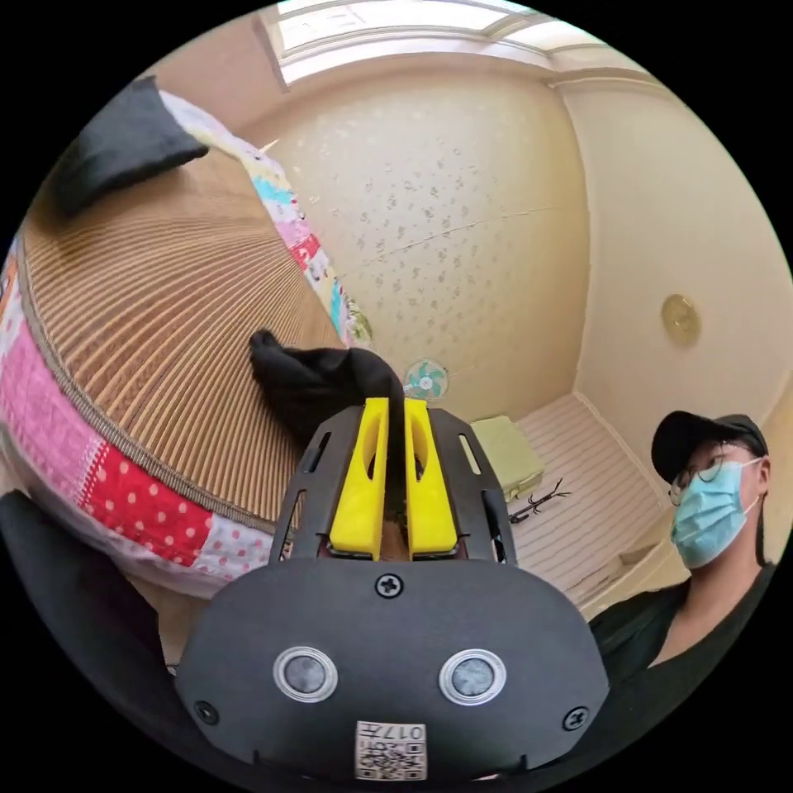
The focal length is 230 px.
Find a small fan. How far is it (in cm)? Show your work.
Position in the image: (428, 381)
Opposite edges: (406, 375), (448, 383)
Size in pixels = √((448 − 406)² + (383 − 375)²) = 43 px
Real size ≈ 35.5 cm
Depth = focal length × real size / size in pixels = 230 × 35.5 / 43 = 189.9 cm
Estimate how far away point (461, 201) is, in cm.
124.4
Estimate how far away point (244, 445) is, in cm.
23.7
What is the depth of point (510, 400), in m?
2.72
